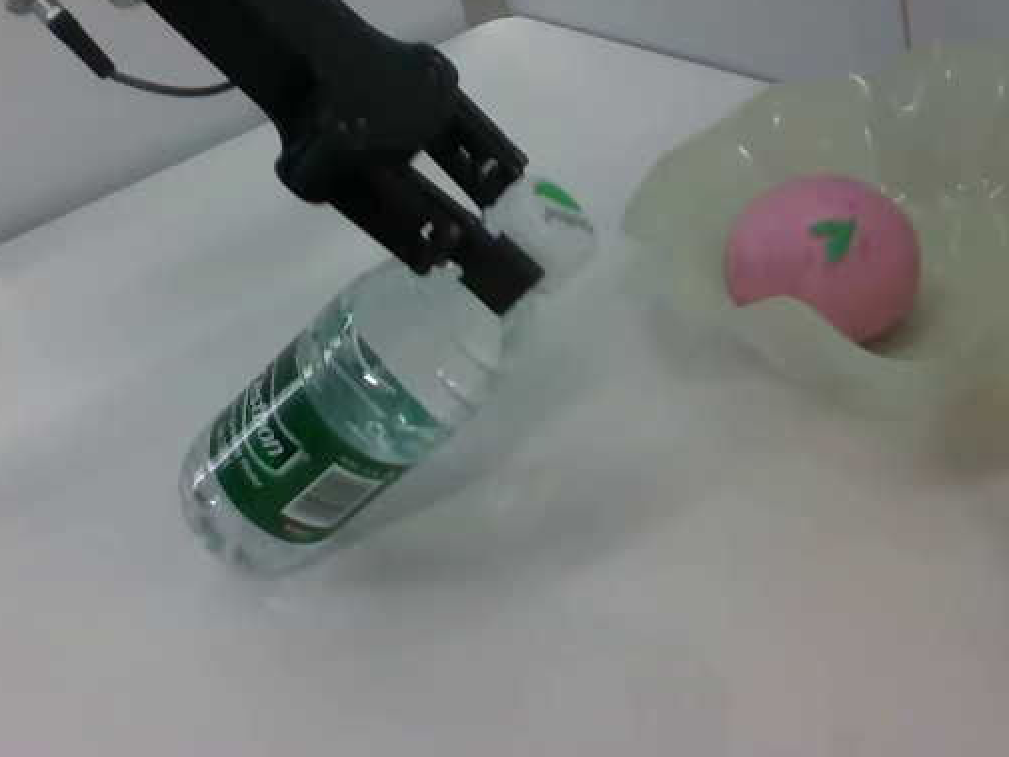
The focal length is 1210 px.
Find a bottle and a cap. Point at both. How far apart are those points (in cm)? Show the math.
Bottle: at (402, 356), depth ~ 38.3 cm
Cap: at (536, 212), depth ~ 37.5 cm
Difference across the image ~ 6.1 cm
Depth difference = 38.3 - 37.5 = 0.8 cm
Straight-line distance = sqrt(difference across the image**2 + depth difference**2) = sqrt(6.1**2 + 0.8**2) = 6.2 cm
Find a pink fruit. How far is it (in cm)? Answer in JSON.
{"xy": [824, 238], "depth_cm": 43.8}
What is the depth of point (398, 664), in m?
0.395
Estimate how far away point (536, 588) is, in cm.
40.6
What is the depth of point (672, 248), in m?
0.481
